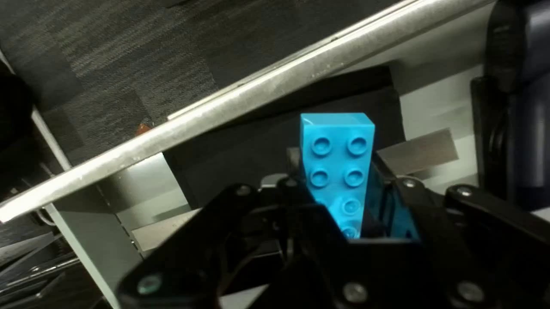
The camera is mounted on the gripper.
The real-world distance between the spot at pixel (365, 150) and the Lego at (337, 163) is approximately 1.4 cm.
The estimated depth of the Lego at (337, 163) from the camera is 15.1 cm.
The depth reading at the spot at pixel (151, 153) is 23.4 cm.
